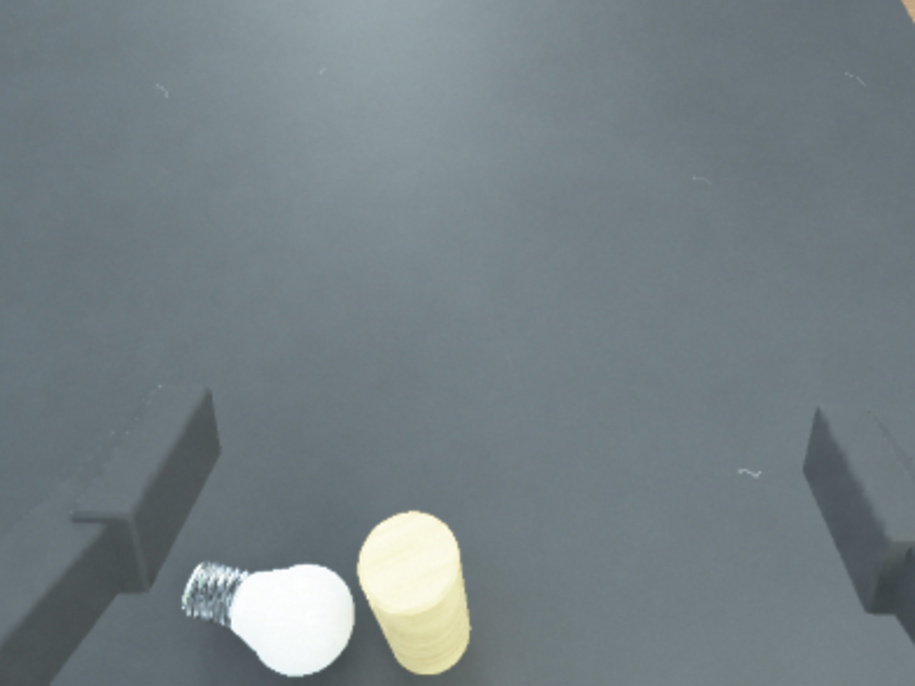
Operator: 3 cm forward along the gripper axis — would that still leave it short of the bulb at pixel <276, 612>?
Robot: yes
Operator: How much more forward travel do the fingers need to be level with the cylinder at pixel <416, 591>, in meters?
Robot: approximately 0.050 m
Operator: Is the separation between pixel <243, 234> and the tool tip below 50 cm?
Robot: yes
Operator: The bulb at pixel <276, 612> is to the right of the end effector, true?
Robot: no
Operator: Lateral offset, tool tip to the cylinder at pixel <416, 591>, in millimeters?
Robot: left 26 mm
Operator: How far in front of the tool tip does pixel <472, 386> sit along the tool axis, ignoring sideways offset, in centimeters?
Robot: approximately 16.8 cm
